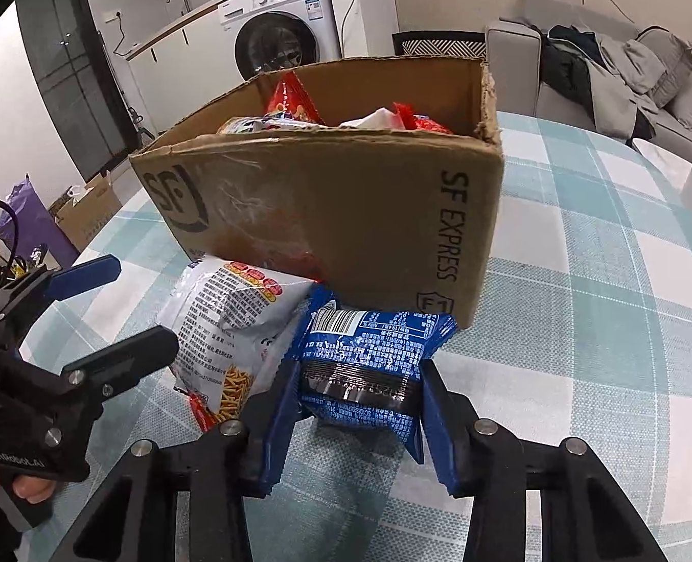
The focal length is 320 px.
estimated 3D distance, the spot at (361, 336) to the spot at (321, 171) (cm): 6.4
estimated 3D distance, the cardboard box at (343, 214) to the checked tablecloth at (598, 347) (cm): 15.4
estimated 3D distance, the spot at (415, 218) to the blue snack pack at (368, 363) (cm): 5.5
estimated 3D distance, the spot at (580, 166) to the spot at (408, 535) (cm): 34.2
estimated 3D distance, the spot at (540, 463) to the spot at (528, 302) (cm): 11.8
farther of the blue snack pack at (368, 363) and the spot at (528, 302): spot at (528, 302)
